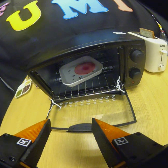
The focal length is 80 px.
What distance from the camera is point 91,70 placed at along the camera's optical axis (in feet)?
0.97

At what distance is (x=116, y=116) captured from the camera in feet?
0.68

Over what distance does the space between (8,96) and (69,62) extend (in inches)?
23.47

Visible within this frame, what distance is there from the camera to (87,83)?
278mm

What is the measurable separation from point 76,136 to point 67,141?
0.102 ft

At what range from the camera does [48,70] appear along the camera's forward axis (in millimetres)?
286

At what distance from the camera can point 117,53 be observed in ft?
0.59

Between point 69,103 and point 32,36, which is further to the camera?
point 32,36

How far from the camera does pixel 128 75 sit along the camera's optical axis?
0.22 metres

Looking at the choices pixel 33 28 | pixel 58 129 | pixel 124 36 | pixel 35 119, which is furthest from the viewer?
pixel 33 28

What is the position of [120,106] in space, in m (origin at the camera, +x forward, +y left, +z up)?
(0.230, -0.113, -0.075)

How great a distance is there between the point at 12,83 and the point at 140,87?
0.88 m

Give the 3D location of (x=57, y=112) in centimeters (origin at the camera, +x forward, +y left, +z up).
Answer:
(28.0, 9.3, -11.8)

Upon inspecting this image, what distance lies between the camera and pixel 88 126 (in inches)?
7.97

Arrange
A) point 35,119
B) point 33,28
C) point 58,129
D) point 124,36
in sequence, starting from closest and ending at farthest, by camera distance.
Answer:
point 124,36 < point 58,129 < point 35,119 < point 33,28

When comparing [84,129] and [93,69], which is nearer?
[84,129]

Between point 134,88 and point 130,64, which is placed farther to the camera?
point 134,88

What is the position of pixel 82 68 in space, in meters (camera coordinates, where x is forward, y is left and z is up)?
(0.321, 0.006, 0.070)

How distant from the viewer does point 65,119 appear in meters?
0.24

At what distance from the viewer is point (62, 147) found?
0.16 meters

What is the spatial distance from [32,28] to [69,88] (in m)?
0.57

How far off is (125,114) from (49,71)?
303 mm

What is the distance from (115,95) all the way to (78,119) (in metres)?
0.15
